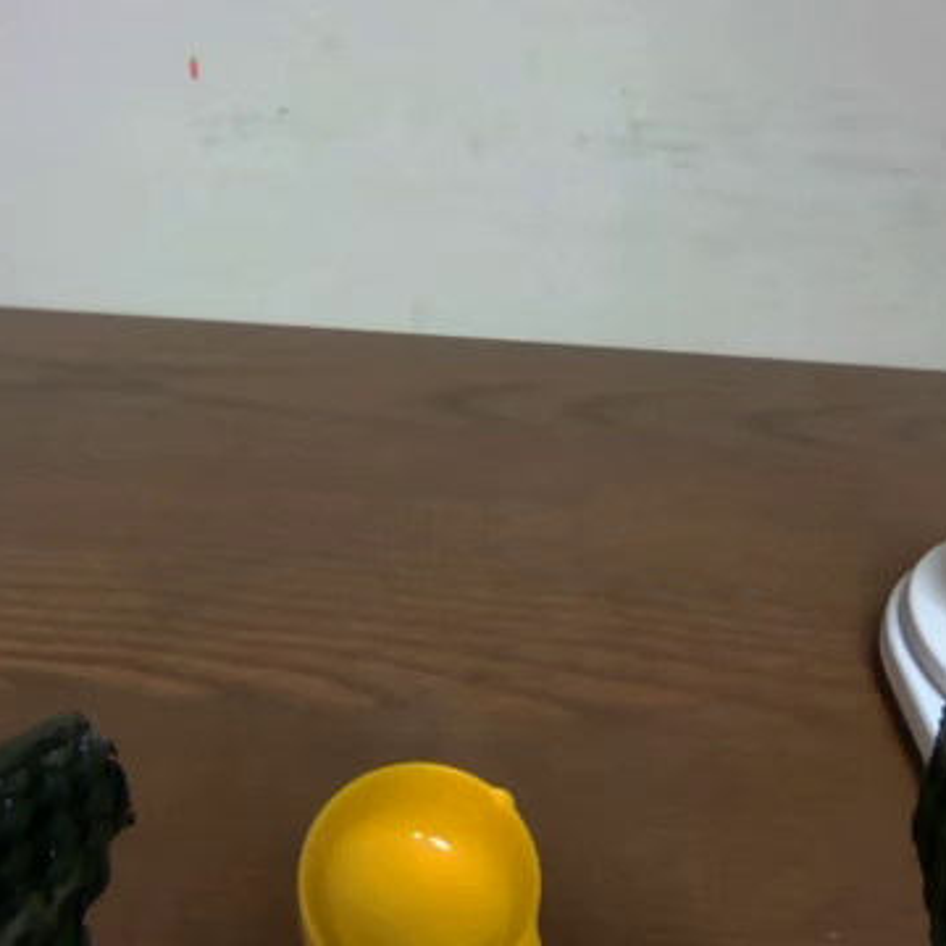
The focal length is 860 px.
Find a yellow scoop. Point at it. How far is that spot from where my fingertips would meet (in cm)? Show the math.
Where the fingertips would meet: pixel (519, 776), depth ≈ 9.5 cm
Yellow scoop: pixel (419, 863), depth ≈ 24.7 cm
Ahead = object depth − fingertip depth = 24.7 − 9.5 = 15.2 cm
Right of the fingertips ≈ -3.1 cm
Down from the fingertips ≈ 7.9 cm
Distance = √(ahead² + right² + down²) = √(15.2² + (-3.1)² + 7.9²) = 17.4 cm
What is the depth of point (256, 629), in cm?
34.4
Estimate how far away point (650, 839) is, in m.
0.277
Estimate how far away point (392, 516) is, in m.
0.419
